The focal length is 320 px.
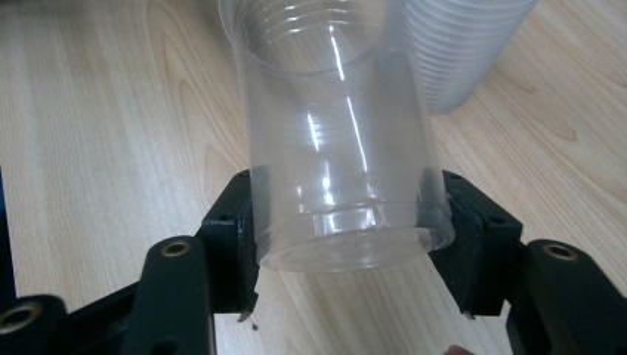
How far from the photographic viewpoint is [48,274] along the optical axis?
0.180 metres

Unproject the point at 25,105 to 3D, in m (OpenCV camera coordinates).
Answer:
(-0.198, -0.049, 0.221)

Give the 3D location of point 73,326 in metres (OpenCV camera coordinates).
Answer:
(-0.042, 0.026, 0.057)

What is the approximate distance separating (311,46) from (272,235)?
0.138 ft

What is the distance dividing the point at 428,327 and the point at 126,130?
0.725 feet

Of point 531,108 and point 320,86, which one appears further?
point 531,108

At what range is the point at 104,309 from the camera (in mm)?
61

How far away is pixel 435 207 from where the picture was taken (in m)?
0.073

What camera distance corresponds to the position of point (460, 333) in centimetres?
17.0

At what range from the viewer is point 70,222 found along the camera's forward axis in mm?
191

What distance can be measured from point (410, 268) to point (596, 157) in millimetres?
148

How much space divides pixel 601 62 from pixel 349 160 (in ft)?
0.924

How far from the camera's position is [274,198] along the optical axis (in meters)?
0.071

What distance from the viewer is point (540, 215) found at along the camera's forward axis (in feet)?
0.638

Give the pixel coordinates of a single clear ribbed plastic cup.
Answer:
(340, 148)

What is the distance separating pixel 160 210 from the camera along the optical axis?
0.194 m

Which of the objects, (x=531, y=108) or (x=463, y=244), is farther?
(x=531, y=108)

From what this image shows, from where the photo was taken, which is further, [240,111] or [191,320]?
[240,111]
